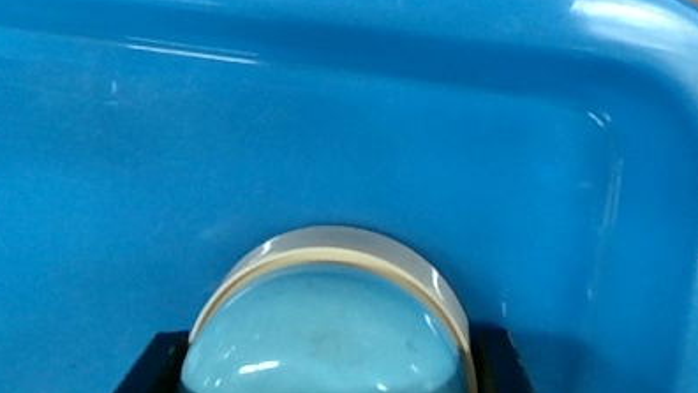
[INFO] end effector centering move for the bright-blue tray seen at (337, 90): right by 0 centimetres, up by 6 centimetres
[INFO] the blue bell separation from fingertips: 5 centimetres
